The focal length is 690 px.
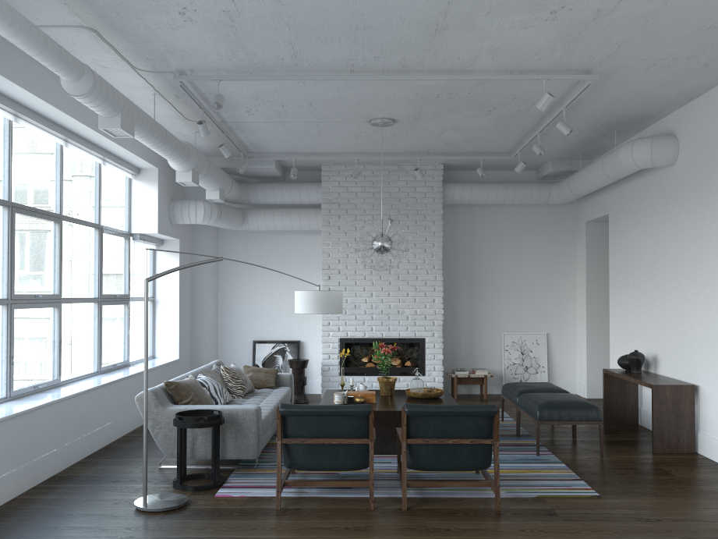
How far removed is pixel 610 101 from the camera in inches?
252

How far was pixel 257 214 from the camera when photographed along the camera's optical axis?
958cm

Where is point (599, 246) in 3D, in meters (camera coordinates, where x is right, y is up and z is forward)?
(3.34, 0.32, 9.56)

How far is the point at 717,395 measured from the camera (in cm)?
588

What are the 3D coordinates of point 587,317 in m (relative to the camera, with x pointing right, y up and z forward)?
(3.16, -0.67, 9.53)

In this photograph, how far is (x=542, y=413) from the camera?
6.07 meters

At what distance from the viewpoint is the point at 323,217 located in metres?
9.44

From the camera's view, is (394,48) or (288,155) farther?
(288,155)

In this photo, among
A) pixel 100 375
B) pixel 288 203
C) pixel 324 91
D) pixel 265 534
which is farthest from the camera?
pixel 288 203

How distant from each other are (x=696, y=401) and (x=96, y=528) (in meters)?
5.12

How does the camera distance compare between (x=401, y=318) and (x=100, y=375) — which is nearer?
(x=100, y=375)

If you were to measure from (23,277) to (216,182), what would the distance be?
25.5 metres

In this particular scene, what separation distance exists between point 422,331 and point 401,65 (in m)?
4.68

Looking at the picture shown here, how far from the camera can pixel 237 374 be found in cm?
696

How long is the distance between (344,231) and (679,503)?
5724mm

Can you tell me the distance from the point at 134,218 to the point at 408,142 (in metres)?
3.37

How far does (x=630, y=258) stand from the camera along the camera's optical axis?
7.89 m

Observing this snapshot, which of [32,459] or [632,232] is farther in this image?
[632,232]

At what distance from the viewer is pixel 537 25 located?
4.62m

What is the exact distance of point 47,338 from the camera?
30883 millimetres

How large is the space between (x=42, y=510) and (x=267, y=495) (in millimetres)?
1485

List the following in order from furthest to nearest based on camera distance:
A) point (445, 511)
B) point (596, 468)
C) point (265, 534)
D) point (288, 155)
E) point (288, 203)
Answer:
point (288, 203), point (288, 155), point (596, 468), point (445, 511), point (265, 534)

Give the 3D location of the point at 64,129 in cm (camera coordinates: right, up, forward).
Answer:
(-265, 126, 626)
